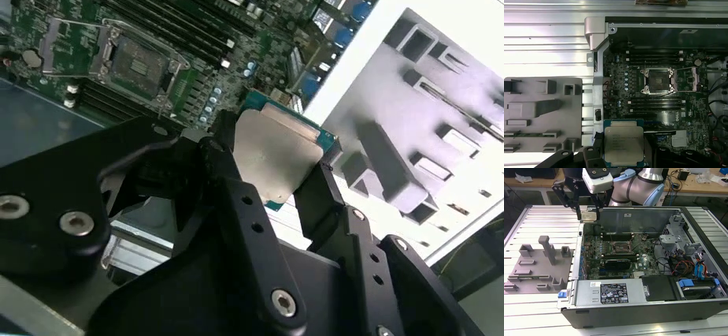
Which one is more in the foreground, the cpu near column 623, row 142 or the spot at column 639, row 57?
the cpu near column 623, row 142
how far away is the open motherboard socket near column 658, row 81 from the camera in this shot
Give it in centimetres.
approx. 38.6 centimeters
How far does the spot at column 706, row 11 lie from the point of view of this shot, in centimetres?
approx. 42.3 centimeters
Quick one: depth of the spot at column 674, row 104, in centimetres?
approx. 38.3 centimeters
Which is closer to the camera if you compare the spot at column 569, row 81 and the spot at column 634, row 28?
the spot at column 634, row 28
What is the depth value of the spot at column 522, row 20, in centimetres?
approx. 40.1 centimeters
